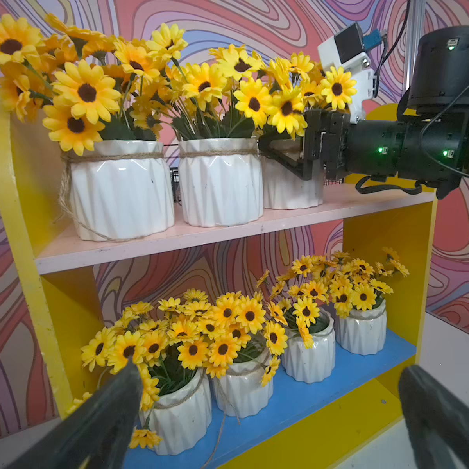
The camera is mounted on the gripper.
Question: Looking at the picture, are the fingertips to the right or to the left of the twine at (70, 158)?
Answer: Right.

Question: Given that the twine at (70, 158) won't move, must the blue board at (357, 368) go left or right to reach it?
Answer: Left.

Question: If the twine at (70, 158) is your reference, is the blue board at (357, 368) up or down in this image?
Answer: Down.

Question: does moving the twine at (70, 158) to the blue board at (357, 368) mean bringing it closer to the camera or farther from the camera?
Answer: Farther.

